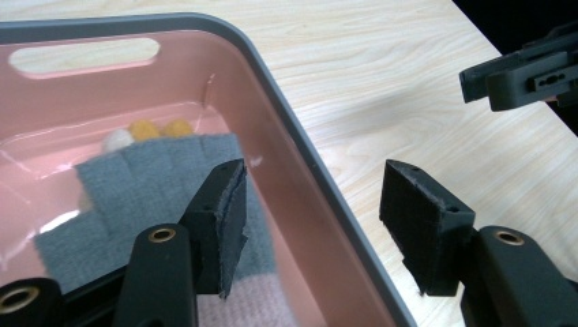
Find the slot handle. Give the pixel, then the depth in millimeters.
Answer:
[85, 56], 264 millimeters

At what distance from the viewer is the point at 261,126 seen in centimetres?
22.3

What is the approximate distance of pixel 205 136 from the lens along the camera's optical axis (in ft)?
0.65

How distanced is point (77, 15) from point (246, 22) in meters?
0.17

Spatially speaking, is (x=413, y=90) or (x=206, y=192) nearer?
(x=206, y=192)

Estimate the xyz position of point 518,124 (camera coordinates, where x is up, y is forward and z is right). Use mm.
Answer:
(59, 443, 347)

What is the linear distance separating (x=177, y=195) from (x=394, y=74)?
33.9 cm

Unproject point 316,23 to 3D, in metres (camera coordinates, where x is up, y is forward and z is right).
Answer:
(0.187, 0.393, 0.037)

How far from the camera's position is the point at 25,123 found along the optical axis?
206mm

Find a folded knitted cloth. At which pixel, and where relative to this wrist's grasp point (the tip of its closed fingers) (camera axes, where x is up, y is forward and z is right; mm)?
(146, 184), offset (-4, 55, -91)

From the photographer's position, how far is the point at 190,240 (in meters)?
0.07

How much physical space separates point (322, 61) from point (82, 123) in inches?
10.23

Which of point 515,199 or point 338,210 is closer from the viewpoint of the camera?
point 338,210

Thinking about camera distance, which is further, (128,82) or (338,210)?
(128,82)

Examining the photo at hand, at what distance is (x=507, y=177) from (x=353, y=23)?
29.2 centimetres

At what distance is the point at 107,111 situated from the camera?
0.23 m

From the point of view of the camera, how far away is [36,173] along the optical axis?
0.678ft

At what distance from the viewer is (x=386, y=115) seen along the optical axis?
356 millimetres

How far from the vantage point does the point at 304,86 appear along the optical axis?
13.14 inches
